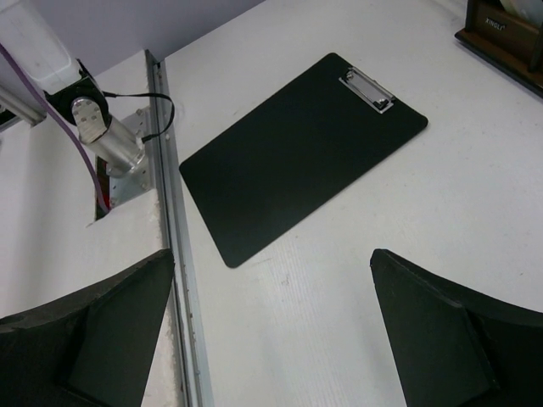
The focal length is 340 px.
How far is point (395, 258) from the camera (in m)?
0.127
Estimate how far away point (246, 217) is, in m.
0.442
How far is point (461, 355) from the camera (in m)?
0.078
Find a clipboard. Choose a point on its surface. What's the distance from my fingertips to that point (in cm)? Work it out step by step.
Where the fingertips would meet: at (271, 258), depth: about 14.9 cm
Clipboard: at (306, 143), depth: about 46.1 cm
Forward = object depth - fingertip depth = 46.1 - 14.9 = 31.2 cm
Right of the fingertips: about 4.5 cm
Down from the fingertips: about -10.9 cm
Straight-line distance = sqrt(forward^2 + right^2 + down^2) = sqrt(31.2^2 + 4.5^2 + (-10.9)^2) = 33.4 cm
